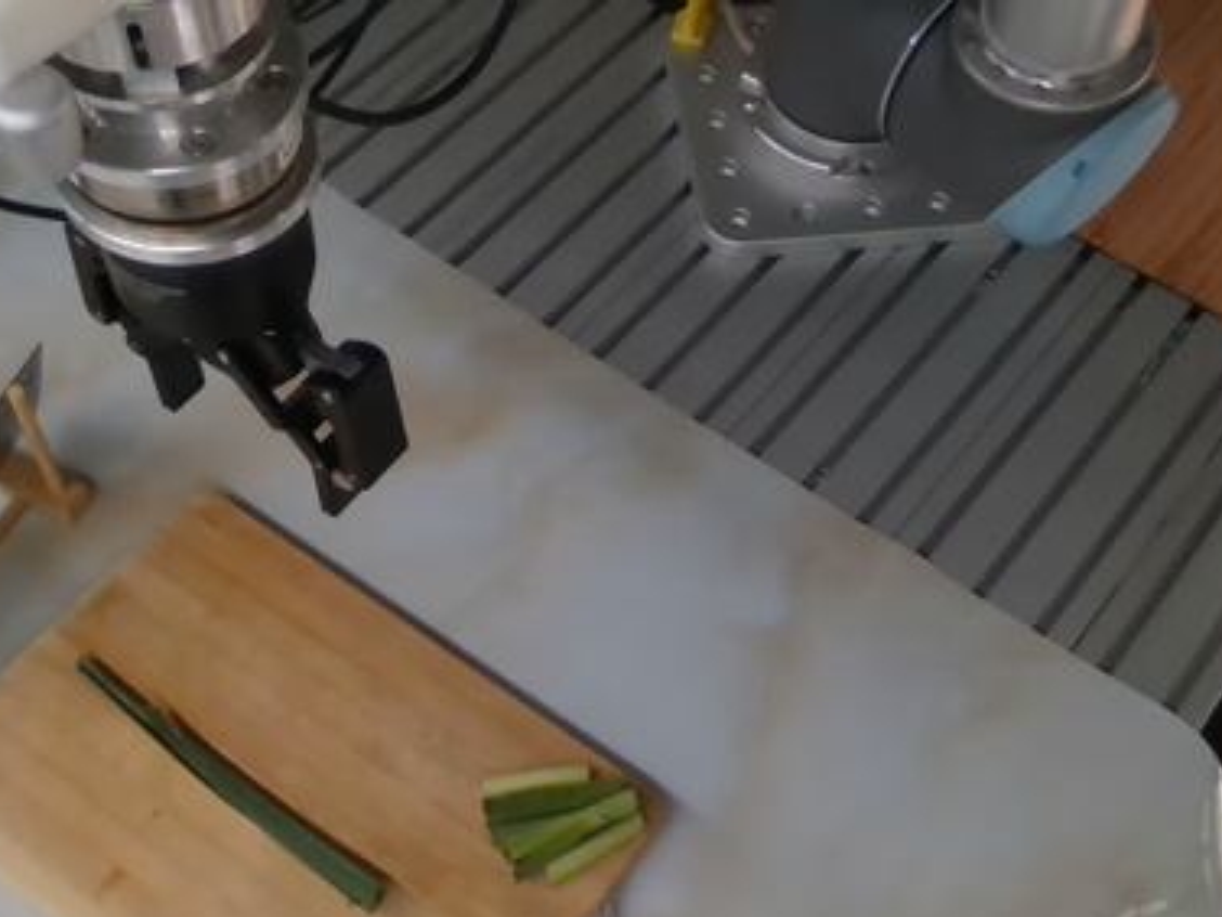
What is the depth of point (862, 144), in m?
0.993
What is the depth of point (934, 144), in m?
0.908
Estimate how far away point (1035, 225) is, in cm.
88.5
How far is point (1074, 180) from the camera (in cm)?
85.2
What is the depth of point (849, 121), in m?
0.977
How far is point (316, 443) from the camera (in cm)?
58.4
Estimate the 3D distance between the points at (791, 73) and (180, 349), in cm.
51.6
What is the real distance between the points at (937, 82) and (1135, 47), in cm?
11.7
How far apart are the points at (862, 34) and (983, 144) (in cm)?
10.7
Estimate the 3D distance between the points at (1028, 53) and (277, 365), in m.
0.489
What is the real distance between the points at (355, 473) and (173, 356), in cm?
11.5
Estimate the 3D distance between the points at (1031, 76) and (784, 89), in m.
0.202
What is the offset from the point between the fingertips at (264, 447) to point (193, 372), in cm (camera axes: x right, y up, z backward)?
-3.2, 3.3, -0.4
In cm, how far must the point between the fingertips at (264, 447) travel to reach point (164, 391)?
4.9
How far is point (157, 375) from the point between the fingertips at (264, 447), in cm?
5.4
